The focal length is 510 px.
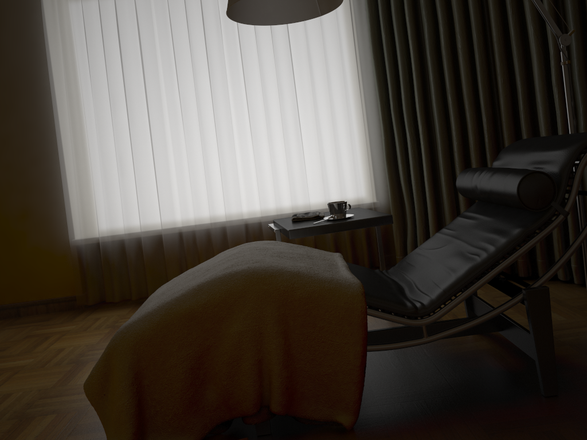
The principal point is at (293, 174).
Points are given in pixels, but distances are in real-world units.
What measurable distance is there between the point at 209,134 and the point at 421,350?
1976 mm

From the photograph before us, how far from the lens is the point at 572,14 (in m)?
2.48

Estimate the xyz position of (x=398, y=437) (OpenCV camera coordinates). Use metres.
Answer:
(0.30, 0.75, 1.45)

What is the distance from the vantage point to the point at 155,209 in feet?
11.1

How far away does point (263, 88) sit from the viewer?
3.35 metres

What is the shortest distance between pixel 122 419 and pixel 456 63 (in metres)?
2.49

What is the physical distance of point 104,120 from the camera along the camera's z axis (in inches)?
132

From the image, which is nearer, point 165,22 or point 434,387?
point 434,387

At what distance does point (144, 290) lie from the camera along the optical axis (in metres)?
3.40

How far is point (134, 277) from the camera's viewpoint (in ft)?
11.0

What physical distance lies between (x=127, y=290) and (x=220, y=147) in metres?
1.15

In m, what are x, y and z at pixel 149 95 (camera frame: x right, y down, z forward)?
(-0.95, -0.52, 3.34)

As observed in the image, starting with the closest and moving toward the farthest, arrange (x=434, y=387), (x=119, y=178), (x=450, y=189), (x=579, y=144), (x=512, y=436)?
(x=512, y=436)
(x=579, y=144)
(x=434, y=387)
(x=450, y=189)
(x=119, y=178)

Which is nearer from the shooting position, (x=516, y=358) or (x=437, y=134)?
(x=516, y=358)

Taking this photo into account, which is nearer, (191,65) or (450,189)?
(450,189)

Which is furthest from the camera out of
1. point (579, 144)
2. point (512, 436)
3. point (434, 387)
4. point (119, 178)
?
point (119, 178)

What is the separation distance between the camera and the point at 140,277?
134 inches

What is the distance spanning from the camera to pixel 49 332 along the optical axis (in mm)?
2978

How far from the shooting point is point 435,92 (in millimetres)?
2989

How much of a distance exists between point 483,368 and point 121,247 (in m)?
2.42

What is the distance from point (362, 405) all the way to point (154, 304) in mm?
756

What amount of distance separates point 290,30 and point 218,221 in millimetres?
1366

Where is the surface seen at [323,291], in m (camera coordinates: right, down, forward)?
(0.09, 0.36, 1.55)
